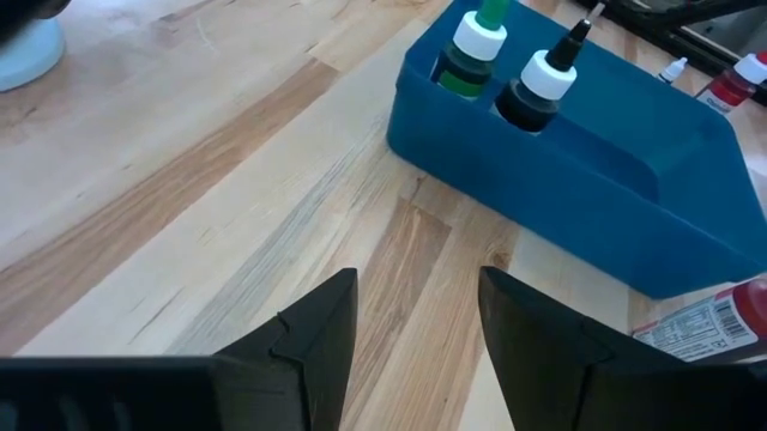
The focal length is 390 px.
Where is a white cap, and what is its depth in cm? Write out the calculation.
Position in the image: (477, 41)
Endpoints: (458, 26), (500, 47)
Span in the image = sqrt((500 - 458)^2 + (47 - 26)^2) = 47 px
Actual span ≈ 2.6 cm
Depth = focal length * actual span / span in the image = 390 * 2.6 / 47 = 21.6 cm
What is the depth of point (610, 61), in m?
0.337
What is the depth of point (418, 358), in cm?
20.0
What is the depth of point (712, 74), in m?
0.589
